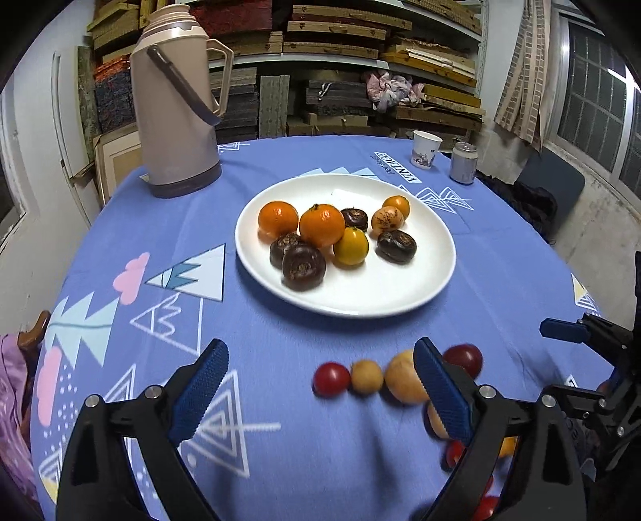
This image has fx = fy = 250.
The image puts the white plate @ column 361, row 296 at a depth of 24.1 cm.
The red tomato @ column 331, row 379 lies at roughly 16.7 cm from the camera.
The range from the camera to the thermos @ column 176, row 99 is 27.1 cm.
Looking through the camera, the paper cup @ column 427, row 150 is about 48.8 cm away.
Of point column 533, row 289 and the can @ column 464, row 163, the shallower in depth is point column 533, row 289.
Checking point column 460, row 257 against point column 196, row 461, the farther from the camera turns out to be point column 460, row 257.
Between point column 449, row 379 and point column 279, row 411, the object deeper in the scene is point column 279, row 411.
